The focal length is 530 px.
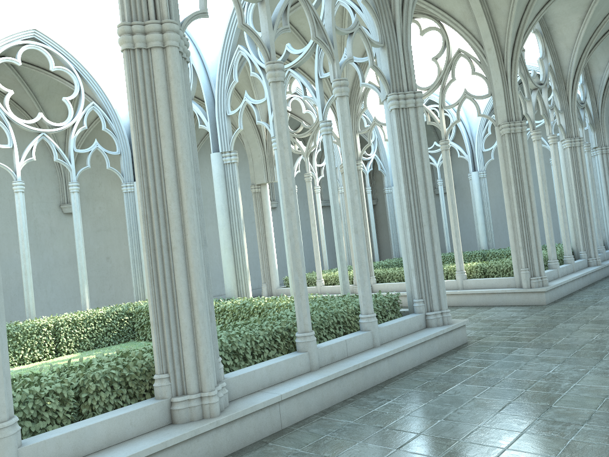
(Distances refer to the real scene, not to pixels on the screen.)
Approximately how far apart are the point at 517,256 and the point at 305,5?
769 cm

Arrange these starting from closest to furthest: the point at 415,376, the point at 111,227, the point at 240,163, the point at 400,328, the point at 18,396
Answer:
the point at 18,396 → the point at 415,376 → the point at 400,328 → the point at 111,227 → the point at 240,163

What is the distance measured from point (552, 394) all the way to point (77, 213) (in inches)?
443

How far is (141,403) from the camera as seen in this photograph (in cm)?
471

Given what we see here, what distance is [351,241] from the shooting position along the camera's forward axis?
15.0 m

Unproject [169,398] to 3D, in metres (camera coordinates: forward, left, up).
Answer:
(4.77, 1.22, -1.54)

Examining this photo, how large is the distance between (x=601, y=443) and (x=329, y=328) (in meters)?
3.66

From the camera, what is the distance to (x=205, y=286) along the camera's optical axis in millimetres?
5042

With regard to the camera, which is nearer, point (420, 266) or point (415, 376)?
point (415, 376)

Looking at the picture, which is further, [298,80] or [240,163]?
[240,163]

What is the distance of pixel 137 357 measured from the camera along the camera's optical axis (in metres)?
5.40

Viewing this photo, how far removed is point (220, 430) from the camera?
15.7 ft

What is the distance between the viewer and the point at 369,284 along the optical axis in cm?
720

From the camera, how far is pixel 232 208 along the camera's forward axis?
37.4ft

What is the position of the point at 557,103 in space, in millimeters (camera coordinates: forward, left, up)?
(15291, -7337, 3630)

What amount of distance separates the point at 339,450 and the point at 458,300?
873cm

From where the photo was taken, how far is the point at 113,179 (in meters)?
18.3

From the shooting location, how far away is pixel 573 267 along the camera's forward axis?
14.0m

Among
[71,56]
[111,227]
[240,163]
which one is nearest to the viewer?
[71,56]

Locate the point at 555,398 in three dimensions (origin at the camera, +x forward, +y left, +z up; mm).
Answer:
(5327, -2538, -1715)

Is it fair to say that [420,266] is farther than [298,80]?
No

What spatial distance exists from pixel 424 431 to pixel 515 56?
975 centimetres

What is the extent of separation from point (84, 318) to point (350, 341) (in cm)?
741
